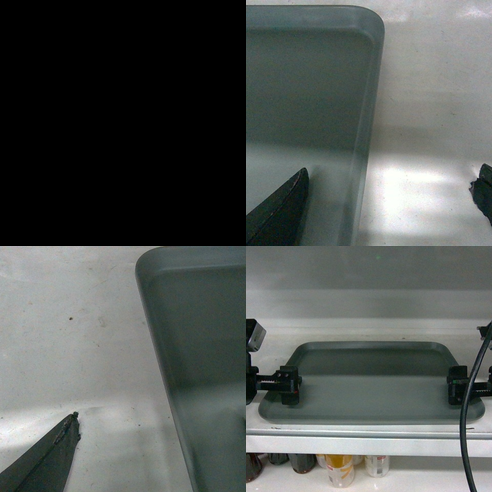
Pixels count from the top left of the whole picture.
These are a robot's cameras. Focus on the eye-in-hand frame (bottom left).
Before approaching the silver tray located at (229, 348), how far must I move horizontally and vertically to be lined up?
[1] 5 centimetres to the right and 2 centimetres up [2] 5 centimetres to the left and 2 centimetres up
1
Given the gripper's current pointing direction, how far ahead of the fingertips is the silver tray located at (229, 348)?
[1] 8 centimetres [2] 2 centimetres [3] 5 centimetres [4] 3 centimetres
3
